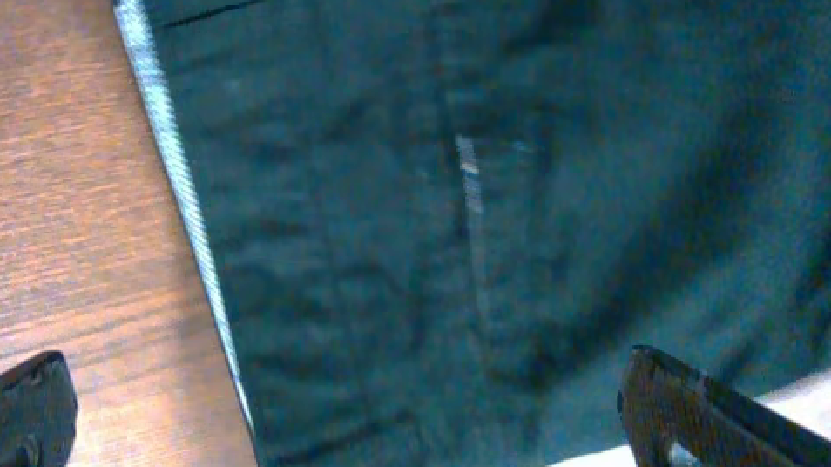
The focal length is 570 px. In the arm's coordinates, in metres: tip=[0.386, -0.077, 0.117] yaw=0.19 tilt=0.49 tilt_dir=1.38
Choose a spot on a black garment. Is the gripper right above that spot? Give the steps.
Black garment: pixel (521, 82)
Spot straight below the gripper: (285, 263)
Gap right in the image: about 0.099 m
Gap up in the image: about 0.076 m
Image right, in the arm's axes = (cos(yaw), sin(yaw)) = (cos(0.19), sin(0.19)) = (0.982, 0.189)
Image up, in the arm's axes = (-sin(yaw), cos(yaw)) = (-0.189, 0.982)
Move = gap right * image right + gap up * image up = 0.099 * (0.982, 0.189) + 0.076 * (-0.189, 0.982) = (0.083, 0.093) m
Target = tip + move = (0.386, -0.077) + (0.083, 0.093) = (0.469, 0.016) m
Distance to move = sqrt(0.083^2 + 0.093^2) = 0.125 m
Lined up (within 0.02 m)? 0.125 >= 0.02, so no
